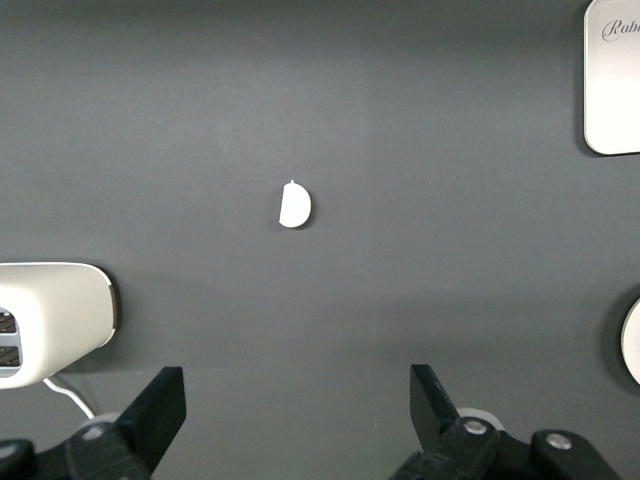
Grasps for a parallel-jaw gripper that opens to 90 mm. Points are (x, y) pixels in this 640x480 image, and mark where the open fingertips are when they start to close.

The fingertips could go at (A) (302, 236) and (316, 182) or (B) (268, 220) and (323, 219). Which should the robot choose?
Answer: B

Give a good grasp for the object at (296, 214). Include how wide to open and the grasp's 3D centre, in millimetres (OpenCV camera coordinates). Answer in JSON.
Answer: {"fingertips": [[276, 203], [317, 206]], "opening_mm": 61, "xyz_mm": [-38, -58, 576]}

